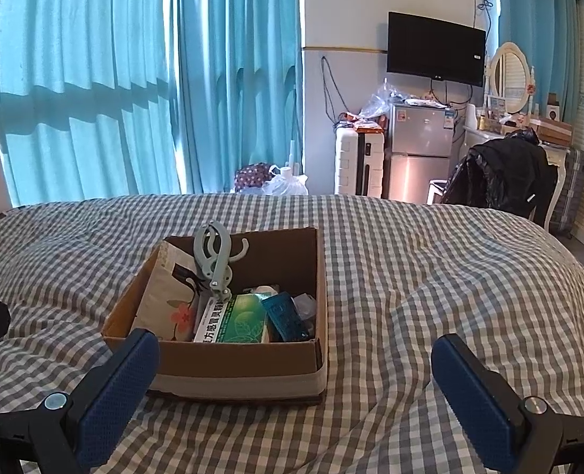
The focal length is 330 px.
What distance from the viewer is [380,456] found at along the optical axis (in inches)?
8.86

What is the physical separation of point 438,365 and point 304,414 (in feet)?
0.827

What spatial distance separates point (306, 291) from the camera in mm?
455

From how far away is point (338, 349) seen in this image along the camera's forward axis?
377 millimetres

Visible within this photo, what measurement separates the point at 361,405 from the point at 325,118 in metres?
2.130

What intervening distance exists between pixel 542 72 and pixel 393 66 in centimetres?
126.3

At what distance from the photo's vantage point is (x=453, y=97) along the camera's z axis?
1.991 metres

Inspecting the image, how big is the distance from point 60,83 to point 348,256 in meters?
1.324

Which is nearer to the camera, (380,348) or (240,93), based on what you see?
(380,348)

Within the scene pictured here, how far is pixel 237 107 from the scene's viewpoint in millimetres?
2281

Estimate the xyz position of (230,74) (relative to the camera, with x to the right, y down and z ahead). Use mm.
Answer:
(-446, -1173, 2144)

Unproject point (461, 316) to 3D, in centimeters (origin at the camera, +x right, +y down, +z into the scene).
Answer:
(21.9, 10.4, 37.7)

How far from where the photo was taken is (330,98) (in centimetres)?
211.0

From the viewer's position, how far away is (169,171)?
2202 mm

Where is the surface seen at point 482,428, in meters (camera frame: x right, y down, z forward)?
(0.051, 0.052, 0.066)

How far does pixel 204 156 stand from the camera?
7.902ft

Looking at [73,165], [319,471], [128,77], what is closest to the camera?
[319,471]

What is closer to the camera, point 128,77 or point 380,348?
point 380,348

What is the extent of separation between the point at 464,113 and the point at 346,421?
2350 millimetres

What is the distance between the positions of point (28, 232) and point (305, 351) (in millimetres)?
799

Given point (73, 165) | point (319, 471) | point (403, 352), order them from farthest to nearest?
point (73, 165) → point (403, 352) → point (319, 471)

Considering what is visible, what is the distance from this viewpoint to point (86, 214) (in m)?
0.721

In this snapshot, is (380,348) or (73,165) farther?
(73,165)
